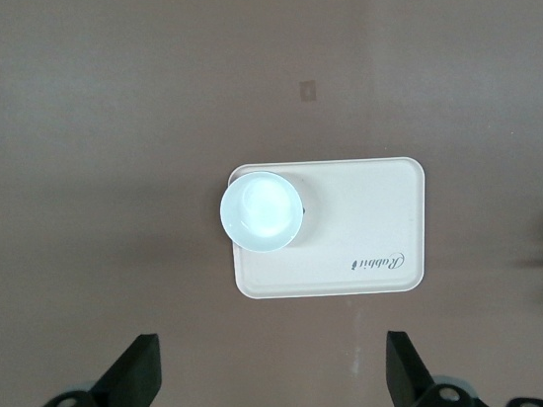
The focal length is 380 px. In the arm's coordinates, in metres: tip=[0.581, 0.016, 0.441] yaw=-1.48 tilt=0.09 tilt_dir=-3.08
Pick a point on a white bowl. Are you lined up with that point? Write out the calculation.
White bowl: pixel (262, 205)
Going straight down, the gripper lands at: (293, 188)
Gap right in the picture ≈ -0.049 m
Gap up in the picture ≈ -0.031 m
Picture right, in the arm's axes = (cos(yaw), sin(yaw)) = (cos(-1.48), sin(-1.48)) = (0.091, -0.996)
Picture up, in the arm's axes = (-sin(yaw), cos(yaw)) = (0.996, 0.091)
Move = gap right × picture right + gap up × picture up = -0.049 × (0.091, -0.996) + (-0.031) × (0.996, 0.091) = (-0.035, 0.046) m
Target = tip + move = (0.581, 0.016) + (-0.035, 0.046) = (0.546, 0.062) m
Distance to move = √((-0.035)² + 0.046²) = 0.058 m
Lined up (within 0.02 m)? 0.058 ≥ 0.02, so no
